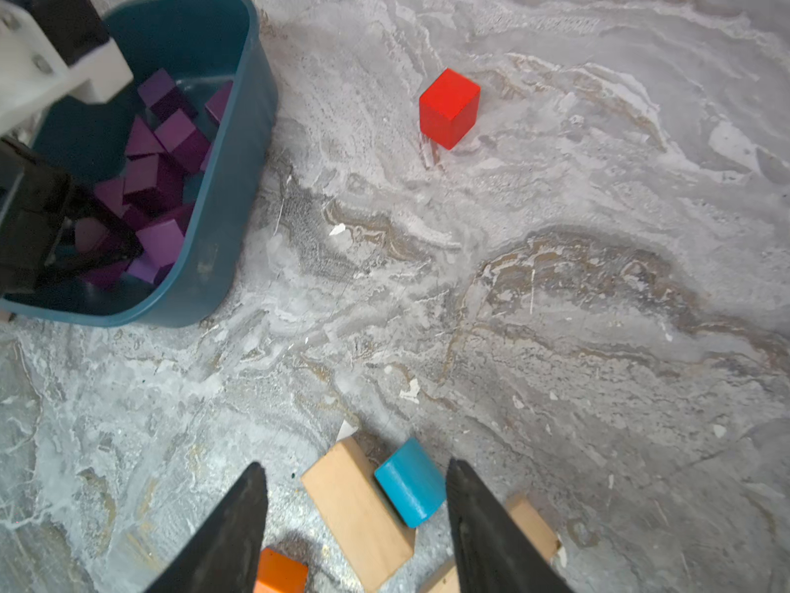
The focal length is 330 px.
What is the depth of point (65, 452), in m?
0.244
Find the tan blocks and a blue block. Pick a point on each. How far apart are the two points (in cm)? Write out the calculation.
Tan blocks: pixel (356, 519), depth ≈ 16.8 cm
Blue block: pixel (411, 485), depth ≈ 16.7 cm
Offset across the image ≈ 3.2 cm
Depth offset = 16.8 - 16.7 = 0.1 cm
Total distance = sqrt(offset across the image^2 + depth offset^2) = sqrt(3.2^2 + 0.1^2) = 3.2 cm
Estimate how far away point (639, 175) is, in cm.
21.3
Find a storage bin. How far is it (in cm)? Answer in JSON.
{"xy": [239, 196], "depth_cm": 24.3}
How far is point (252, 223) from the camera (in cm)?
26.6
